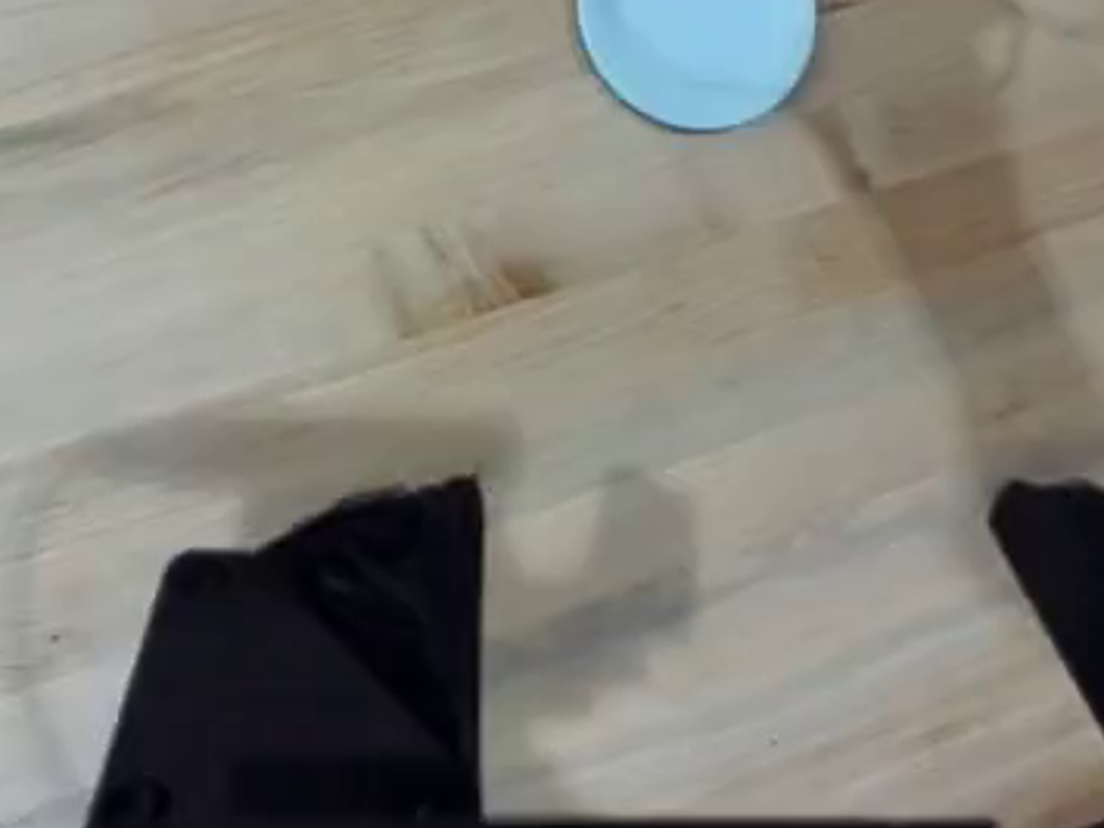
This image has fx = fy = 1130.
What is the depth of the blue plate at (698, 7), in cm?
54.2
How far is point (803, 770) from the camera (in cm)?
51.6
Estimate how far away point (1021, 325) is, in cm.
54.9
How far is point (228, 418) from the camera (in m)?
0.489
